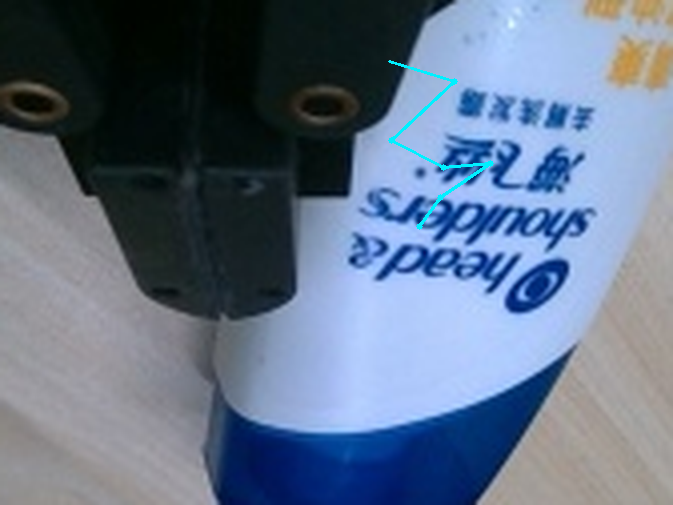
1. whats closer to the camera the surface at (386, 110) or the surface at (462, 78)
surface at (386, 110)
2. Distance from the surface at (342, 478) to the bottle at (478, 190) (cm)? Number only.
4.7
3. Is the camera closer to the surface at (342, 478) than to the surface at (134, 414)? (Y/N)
Y.
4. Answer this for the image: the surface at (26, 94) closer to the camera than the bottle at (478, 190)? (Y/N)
Y.
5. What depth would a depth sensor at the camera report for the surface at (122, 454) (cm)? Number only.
15.5
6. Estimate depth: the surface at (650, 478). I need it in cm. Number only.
18.2
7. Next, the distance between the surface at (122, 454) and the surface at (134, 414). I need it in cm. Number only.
0.9
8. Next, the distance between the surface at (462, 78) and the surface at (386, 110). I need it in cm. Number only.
2.6
